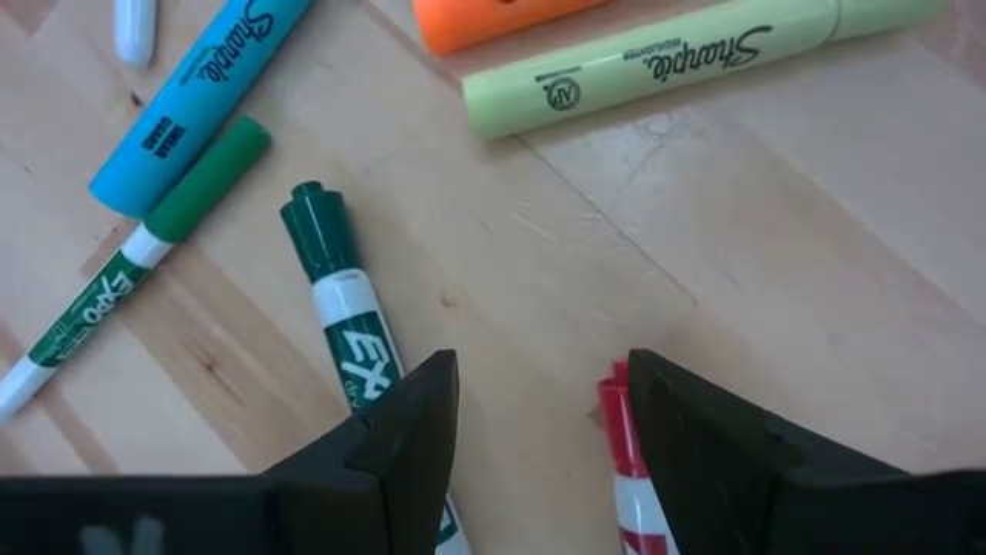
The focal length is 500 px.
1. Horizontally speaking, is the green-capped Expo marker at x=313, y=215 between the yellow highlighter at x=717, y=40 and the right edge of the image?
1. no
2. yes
1. no
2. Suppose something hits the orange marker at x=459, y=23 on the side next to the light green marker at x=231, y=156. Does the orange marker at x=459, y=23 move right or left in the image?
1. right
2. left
1. right
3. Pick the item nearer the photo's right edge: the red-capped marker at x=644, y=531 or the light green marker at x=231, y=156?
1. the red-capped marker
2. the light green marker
1. the red-capped marker
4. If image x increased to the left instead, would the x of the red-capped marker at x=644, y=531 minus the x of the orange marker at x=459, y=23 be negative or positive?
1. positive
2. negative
2. negative
